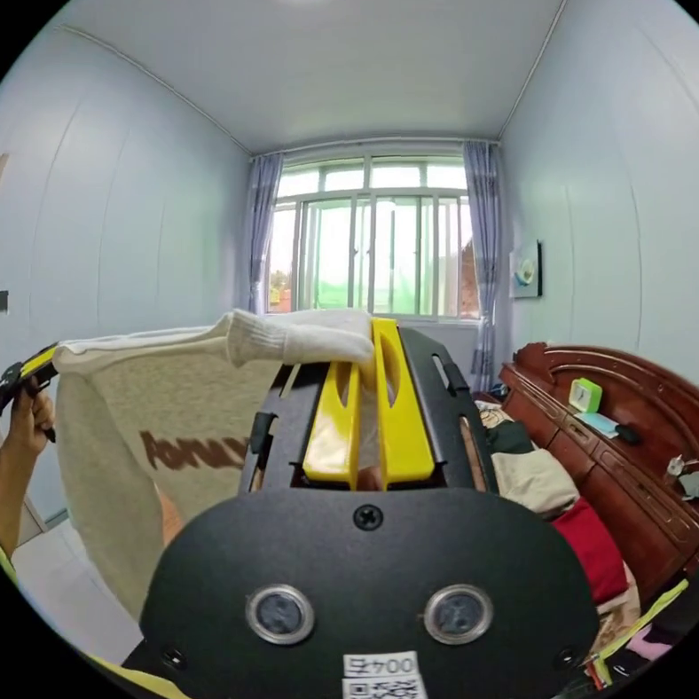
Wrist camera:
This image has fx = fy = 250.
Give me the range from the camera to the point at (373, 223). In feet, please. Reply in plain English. From the look of it, the point at (373, 223) is 9.6 feet from the camera.
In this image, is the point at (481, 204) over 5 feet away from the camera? yes
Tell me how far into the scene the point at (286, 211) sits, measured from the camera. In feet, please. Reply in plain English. The point at (286, 211) lies at roughly 10.0 feet from the camera.
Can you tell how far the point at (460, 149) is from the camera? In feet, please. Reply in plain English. From the look of it, the point at (460, 149) is 7.5 feet from the camera.
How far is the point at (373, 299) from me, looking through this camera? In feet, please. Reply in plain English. The z-distance from the camera to the point at (373, 299) is 10.3 feet.
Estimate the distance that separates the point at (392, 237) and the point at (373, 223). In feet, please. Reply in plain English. From the point at (392, 237) to the point at (373, 223) it is 1.0 feet.
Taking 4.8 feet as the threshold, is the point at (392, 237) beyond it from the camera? yes
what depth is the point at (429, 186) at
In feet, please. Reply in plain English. The z-distance from the camera to the point at (429, 186) is 8.6 feet.
